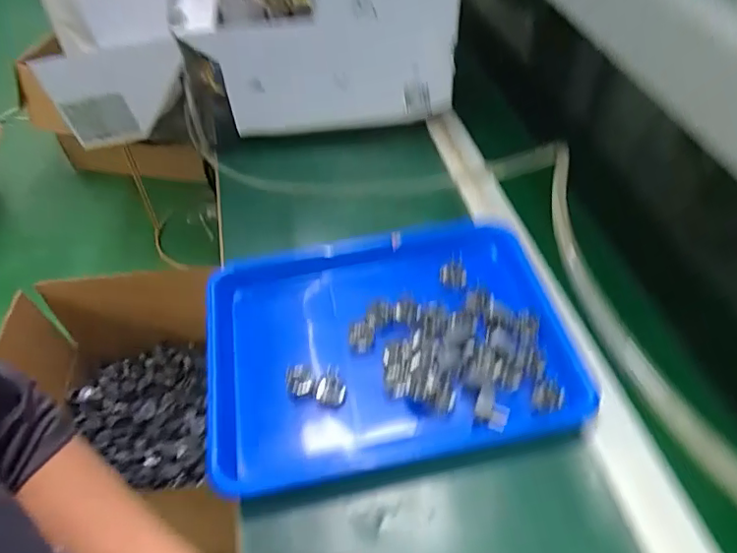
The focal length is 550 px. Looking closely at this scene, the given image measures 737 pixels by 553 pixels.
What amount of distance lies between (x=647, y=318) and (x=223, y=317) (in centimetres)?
159.4

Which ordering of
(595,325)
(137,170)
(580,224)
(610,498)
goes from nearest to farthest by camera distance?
1. (610,498)
2. (595,325)
3. (580,224)
4. (137,170)

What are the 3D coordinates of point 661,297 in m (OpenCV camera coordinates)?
(0.919, 0.066, 1.699)

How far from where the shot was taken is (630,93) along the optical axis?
1.301 meters

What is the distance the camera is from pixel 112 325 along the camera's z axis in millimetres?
1184

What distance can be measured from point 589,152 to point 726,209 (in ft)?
1.259

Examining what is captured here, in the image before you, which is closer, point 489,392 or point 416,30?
point 489,392

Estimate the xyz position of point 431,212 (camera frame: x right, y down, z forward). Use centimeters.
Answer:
(8.0, -8.2, 69.8)

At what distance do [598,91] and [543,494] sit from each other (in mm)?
1069

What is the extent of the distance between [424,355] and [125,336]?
871 millimetres

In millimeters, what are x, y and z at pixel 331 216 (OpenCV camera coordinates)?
(-49, -79, 737)

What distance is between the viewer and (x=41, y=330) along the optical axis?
47.00 inches

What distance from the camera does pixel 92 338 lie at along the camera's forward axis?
1.202 m

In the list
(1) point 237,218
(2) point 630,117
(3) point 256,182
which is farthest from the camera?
(2) point 630,117

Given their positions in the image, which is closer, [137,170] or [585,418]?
[585,418]

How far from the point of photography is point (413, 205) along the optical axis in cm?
68.4

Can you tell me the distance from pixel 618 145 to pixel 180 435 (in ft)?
4.233

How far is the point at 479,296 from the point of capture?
1.847ft

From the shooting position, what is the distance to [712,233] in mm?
1487

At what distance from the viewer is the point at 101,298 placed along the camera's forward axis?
1.154 meters

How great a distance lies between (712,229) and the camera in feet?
4.866

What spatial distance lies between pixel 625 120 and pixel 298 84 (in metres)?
0.925

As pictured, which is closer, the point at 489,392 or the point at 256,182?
the point at 489,392
